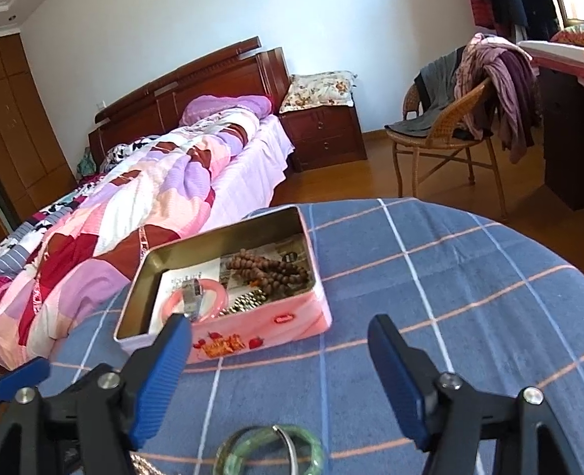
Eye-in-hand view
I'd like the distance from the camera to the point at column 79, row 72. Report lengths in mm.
2294
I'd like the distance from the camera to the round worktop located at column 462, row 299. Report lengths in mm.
225
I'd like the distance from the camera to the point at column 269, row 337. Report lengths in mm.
249
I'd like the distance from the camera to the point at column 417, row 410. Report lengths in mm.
64
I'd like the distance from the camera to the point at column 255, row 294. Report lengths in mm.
307
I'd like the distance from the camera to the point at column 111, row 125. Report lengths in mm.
2442
